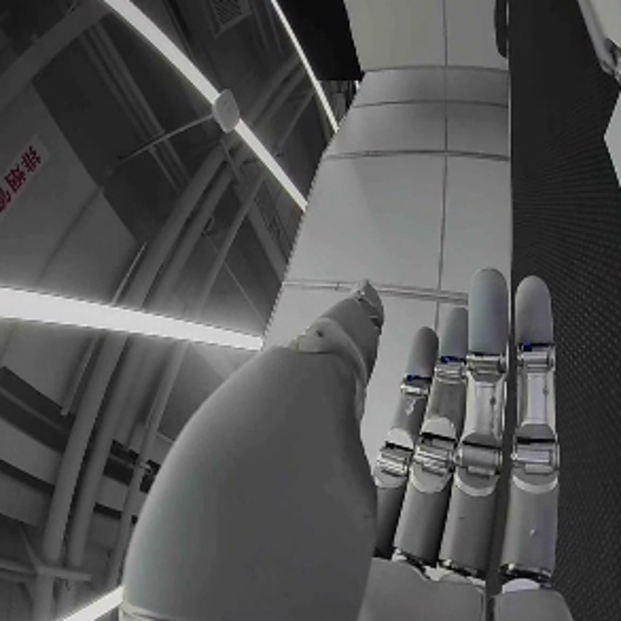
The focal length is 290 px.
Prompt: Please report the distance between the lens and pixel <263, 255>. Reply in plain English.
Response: It's roughly 3.4 meters from the lens.

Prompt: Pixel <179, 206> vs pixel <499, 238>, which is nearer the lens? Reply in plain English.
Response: Pixel <499, 238> is nearer.

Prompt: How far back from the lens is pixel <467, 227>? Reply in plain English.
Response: About 1.3 meters from the camera.

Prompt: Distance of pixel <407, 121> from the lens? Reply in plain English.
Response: Looks like 1.9 meters.

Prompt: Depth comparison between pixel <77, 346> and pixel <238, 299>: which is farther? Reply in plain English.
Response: I think pixel <238, 299>.

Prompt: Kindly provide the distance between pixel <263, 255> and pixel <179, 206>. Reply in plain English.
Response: Best guess: 1.4 meters.

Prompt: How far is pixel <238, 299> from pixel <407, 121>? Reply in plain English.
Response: I'd say 2.3 meters.

